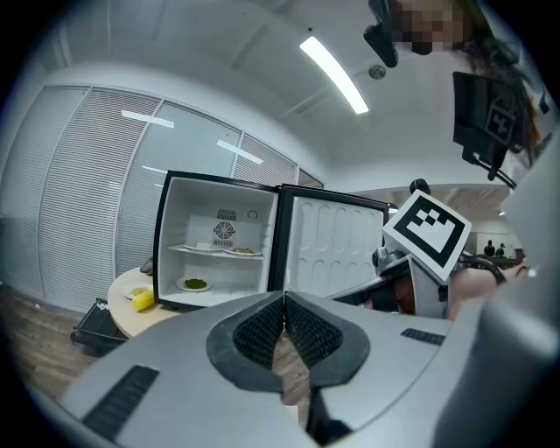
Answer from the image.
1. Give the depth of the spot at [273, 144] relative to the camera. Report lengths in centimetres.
197.8 centimetres
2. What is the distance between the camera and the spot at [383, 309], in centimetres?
8.1 centimetres
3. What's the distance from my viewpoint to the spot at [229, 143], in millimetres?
1518 millimetres
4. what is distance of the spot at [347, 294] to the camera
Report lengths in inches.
3.8 inches
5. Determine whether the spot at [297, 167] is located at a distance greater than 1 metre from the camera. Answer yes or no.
yes
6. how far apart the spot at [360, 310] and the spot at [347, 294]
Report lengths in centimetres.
3.3 centimetres
